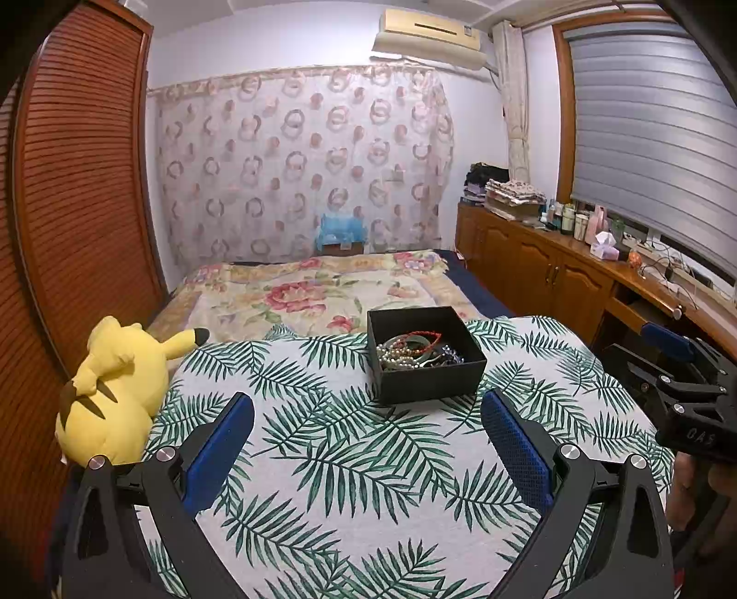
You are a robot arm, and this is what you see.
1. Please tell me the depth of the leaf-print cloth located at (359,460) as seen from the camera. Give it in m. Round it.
0.3m, roughly.
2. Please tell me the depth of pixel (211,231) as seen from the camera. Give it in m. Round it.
1.9m, roughly.
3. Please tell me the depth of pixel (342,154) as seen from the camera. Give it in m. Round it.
1.9m, roughly.
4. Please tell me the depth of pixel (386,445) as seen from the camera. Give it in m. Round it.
0.3m, roughly.
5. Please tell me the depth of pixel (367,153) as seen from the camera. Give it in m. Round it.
1.9m, roughly.
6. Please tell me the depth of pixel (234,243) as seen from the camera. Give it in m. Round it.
2.0m, roughly.
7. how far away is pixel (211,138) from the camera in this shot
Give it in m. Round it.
Around 1.5m.
